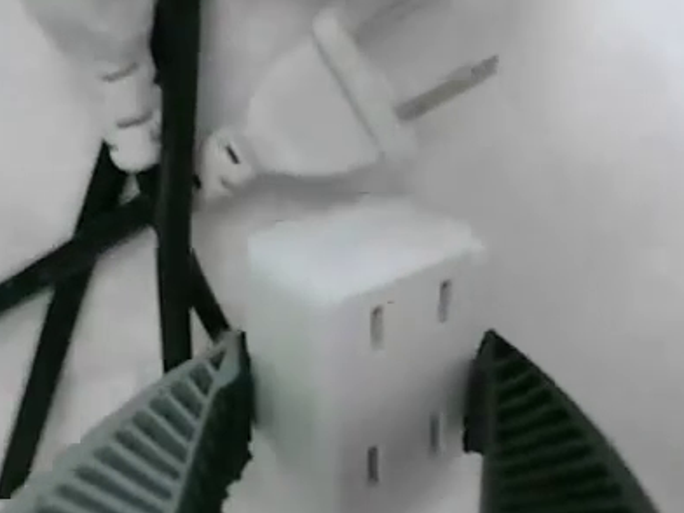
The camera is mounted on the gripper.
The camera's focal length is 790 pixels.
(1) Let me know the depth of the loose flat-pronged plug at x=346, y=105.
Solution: 0.107 m
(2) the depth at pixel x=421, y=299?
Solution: 0.101 m
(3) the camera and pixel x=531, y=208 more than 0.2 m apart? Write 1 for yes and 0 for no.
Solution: 0
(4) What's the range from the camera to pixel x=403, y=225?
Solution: 0.109 m
